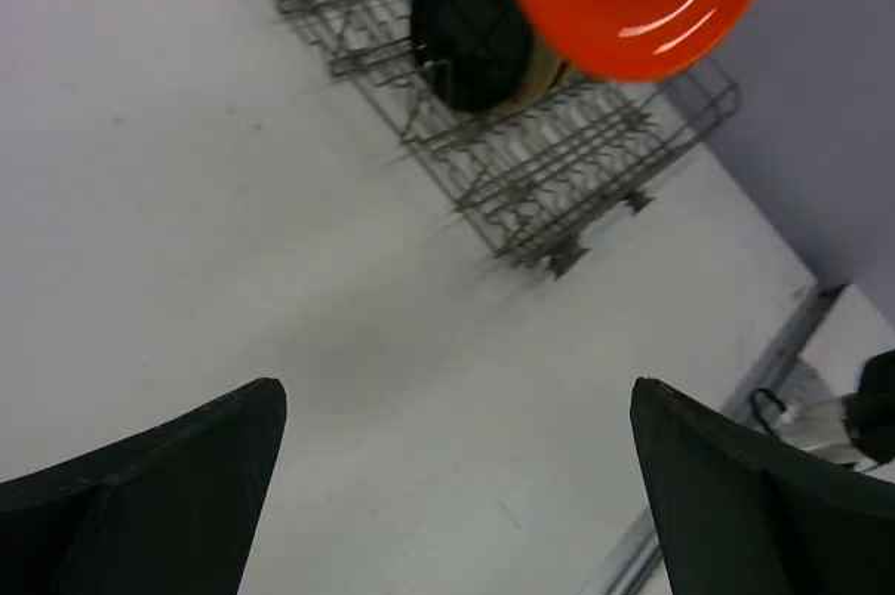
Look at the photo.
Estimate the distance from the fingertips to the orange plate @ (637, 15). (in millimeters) 196 mm.
